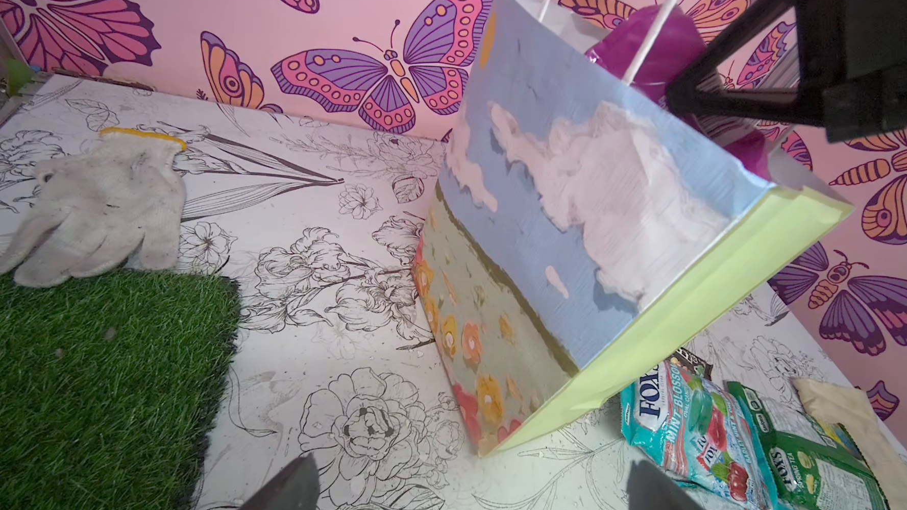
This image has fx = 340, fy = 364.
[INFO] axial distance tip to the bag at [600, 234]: 9.7 cm
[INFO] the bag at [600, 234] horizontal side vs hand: right
